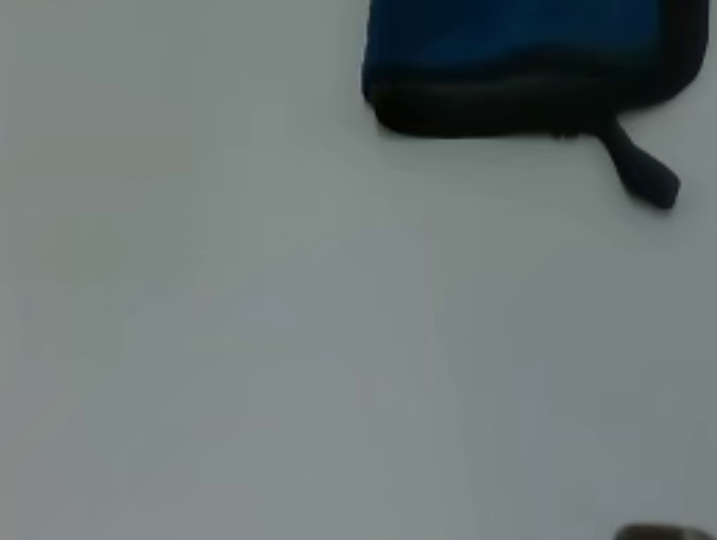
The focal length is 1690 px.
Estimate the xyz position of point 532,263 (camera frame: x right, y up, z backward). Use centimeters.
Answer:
(5.5, 0.2, -53.7)

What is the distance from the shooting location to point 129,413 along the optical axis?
51.9cm

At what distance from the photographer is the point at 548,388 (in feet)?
1.694

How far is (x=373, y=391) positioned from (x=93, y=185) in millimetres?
120

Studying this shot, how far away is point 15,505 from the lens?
1.661ft

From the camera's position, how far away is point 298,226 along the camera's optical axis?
547 millimetres

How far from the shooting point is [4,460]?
1.685 feet

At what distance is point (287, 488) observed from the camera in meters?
0.505

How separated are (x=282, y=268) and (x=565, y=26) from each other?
12.3 centimetres

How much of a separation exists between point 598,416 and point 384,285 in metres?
0.079

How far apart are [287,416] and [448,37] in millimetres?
137

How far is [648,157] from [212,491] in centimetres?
17.8

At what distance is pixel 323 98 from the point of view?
0.570 metres

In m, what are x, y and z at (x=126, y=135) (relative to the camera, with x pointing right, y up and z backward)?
(-0.078, 0.045, -0.567)

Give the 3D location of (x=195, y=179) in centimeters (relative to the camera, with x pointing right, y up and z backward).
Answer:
(-5.4, 3.0, -55.7)

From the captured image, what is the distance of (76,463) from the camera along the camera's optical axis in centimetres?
51.2

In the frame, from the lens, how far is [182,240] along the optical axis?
0.547 meters

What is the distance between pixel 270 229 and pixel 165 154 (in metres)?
0.047
